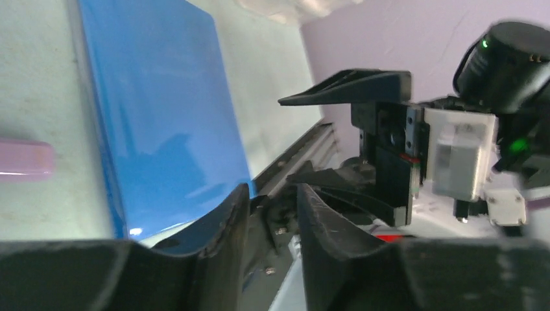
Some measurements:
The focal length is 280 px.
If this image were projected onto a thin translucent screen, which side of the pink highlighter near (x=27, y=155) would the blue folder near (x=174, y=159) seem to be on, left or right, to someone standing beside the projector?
right

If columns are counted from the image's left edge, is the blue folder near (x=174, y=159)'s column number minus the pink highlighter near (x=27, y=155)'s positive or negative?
positive

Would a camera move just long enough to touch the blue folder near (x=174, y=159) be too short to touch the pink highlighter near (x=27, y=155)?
no

